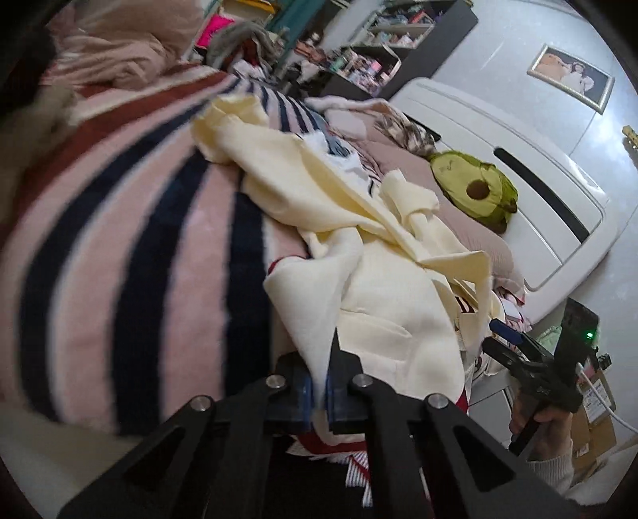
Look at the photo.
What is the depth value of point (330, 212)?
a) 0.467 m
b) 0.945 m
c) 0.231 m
c

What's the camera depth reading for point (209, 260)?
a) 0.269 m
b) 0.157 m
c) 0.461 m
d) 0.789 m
b

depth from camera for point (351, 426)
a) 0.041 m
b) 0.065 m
b

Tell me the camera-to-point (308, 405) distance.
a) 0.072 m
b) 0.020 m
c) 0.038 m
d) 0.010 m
a

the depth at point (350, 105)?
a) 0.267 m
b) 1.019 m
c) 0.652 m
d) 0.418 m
b

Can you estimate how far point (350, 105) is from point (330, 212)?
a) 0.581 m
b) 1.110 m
b

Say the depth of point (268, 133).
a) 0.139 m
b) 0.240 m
b

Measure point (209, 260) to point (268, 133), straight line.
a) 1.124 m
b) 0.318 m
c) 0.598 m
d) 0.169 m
d

